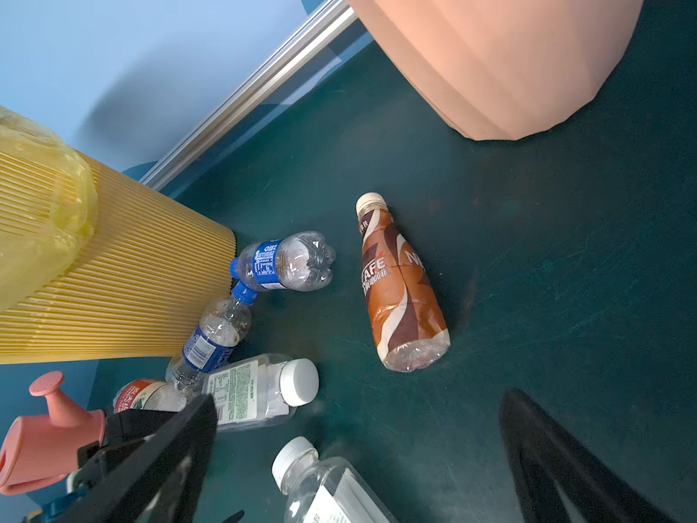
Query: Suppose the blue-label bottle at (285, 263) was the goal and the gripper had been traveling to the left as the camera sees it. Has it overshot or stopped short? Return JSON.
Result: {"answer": "stopped short"}
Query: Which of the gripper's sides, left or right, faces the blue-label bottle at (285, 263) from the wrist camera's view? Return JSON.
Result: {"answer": "left"}
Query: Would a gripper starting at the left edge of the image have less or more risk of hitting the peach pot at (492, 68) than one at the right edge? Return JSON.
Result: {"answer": "less"}
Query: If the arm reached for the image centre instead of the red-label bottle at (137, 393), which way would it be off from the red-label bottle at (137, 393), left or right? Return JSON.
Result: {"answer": "right"}
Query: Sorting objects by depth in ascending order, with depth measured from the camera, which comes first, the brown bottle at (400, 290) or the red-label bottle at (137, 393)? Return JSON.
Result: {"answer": "the brown bottle"}
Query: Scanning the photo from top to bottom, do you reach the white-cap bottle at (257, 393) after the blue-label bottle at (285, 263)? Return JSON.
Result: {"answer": "yes"}
